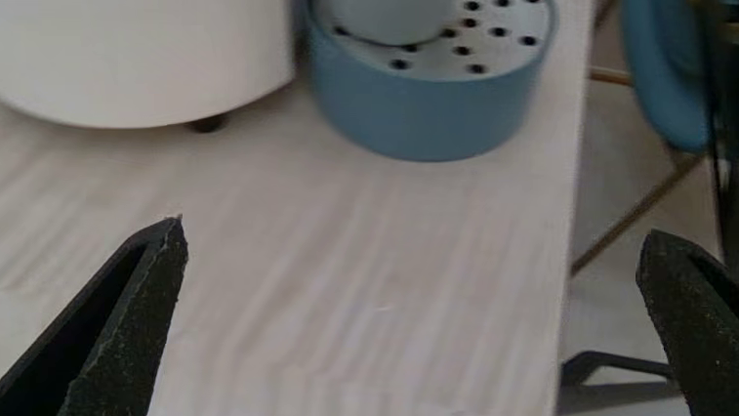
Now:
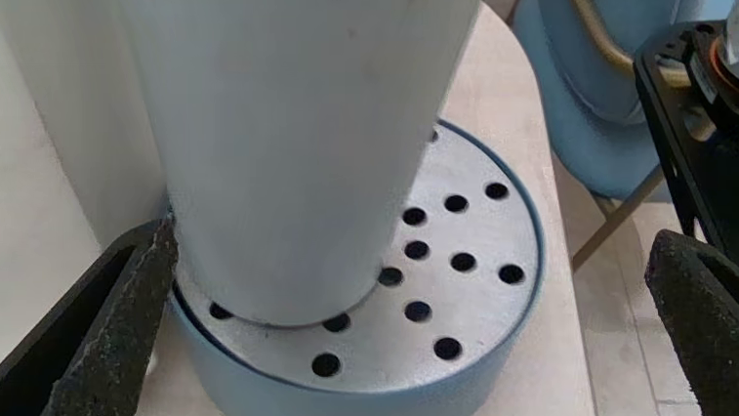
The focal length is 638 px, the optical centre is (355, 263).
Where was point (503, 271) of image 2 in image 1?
[523, 39]
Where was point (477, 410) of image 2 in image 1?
[495, 148]
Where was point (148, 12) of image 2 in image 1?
out of view
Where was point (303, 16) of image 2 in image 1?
out of view
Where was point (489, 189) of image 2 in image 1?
out of view
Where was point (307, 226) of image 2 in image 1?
out of view
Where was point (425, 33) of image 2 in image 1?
out of view
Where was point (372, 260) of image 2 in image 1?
out of view
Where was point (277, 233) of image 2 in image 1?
out of view
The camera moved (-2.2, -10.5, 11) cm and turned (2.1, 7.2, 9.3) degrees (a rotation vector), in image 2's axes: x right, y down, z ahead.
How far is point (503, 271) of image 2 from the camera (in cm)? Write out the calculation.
Same point in image 1: (523, 39)
Lens distortion: small
Without the rotation = (523, 39) rotated by (-2.1, -7.2, -9.3) degrees = (403, 52)
Shift in y = 52 - 271 = -219 px
Pixels from centre = 52 - 263 = -211 px
Depth = (focal length * move down - pixels from centre * move ahead) / shift = (638 * (-10.5) - (-211) * 11) / (-219) = (-6699 - (-2321)) / (-219) = -4378 / (-219) = 20.0 cm
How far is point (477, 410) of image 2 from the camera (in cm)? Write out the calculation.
Same point in image 1: (495, 148)
Lens distortion: small
Without the rotation = (495, 148) rotated by (-2.1, -7.2, -9.3) degrees = (395, 160)
Shift in y = 160 - 410 = -250 px
Pixels from centre = 160 - 263 = -103 px
Depth = (focal length * move down - pixels from centre * move ahead) / shift = (638 * (-10.5) - (-103) * 11) / (-250) = (-6699 - (-1133)) / (-250) = -5566 / (-250) = 22.3 cm
